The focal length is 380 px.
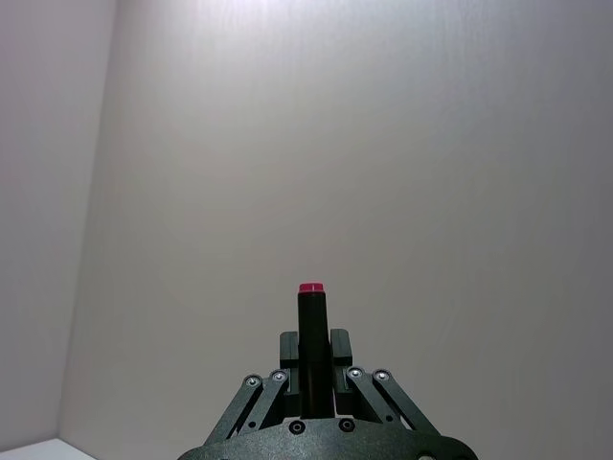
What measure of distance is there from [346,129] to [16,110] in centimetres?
51.4

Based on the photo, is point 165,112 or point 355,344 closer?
point 355,344

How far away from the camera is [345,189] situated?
0.446m

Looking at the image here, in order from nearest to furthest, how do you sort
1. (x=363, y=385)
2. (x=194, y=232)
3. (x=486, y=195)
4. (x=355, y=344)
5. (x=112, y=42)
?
(x=363, y=385)
(x=486, y=195)
(x=355, y=344)
(x=194, y=232)
(x=112, y=42)

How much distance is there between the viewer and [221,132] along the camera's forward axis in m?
0.571

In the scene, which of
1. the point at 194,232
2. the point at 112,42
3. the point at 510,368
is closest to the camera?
the point at 510,368

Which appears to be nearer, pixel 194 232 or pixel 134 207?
pixel 194 232

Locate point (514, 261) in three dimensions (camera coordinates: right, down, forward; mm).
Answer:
(190, 28, 337)

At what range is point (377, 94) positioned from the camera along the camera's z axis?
0.436 metres

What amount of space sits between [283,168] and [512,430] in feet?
1.222

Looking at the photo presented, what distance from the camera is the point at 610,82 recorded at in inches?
12.37

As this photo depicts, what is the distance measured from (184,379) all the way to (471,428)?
39.5cm

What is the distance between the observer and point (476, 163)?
367 mm

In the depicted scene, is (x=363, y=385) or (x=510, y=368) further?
(x=510, y=368)

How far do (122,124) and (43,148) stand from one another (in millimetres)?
149

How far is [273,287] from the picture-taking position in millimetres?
487

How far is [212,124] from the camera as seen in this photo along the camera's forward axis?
22.99 inches

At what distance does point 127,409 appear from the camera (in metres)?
0.616

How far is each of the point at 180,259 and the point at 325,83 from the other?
1.114ft

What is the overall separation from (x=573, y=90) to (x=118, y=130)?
0.724 meters

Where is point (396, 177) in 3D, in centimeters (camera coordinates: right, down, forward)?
(10.1, -5.8, 41.3)

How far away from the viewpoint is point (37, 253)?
630 millimetres

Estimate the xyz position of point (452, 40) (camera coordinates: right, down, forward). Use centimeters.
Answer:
(15.7, -20.1, 39.5)
